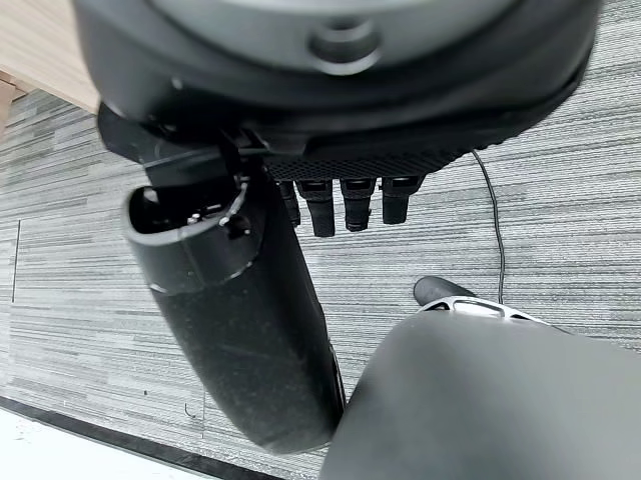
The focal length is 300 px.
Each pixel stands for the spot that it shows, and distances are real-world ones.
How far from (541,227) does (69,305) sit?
50.30 inches

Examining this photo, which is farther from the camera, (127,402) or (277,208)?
(127,402)

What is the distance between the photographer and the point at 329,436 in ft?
0.291

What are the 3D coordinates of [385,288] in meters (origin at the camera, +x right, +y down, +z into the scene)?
(0.131, 0.078, 0.592)

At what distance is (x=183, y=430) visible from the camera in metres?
0.748

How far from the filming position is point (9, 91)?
1106 mm

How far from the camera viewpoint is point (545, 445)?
71 mm

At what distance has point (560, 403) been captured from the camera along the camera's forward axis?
0.083 meters

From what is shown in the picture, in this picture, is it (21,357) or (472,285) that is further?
(21,357)

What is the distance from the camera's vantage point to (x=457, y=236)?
21.64 inches

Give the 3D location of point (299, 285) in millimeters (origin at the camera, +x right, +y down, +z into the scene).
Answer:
(-4, 8, 69)

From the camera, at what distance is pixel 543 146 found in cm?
50.9

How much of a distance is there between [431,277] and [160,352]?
702 millimetres

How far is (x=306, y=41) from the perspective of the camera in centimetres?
4.3

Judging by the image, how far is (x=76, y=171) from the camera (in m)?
0.988

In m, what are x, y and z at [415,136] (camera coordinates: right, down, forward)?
(0.020, -0.023, 0.062)

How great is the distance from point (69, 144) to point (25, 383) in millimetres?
860

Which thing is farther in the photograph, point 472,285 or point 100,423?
point 100,423

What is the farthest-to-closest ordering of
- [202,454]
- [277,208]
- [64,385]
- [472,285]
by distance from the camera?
[64,385] → [202,454] → [472,285] → [277,208]

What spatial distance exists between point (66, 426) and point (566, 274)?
4.174ft

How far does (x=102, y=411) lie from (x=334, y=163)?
44.57 inches

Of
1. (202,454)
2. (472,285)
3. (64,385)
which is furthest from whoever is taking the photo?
(64,385)
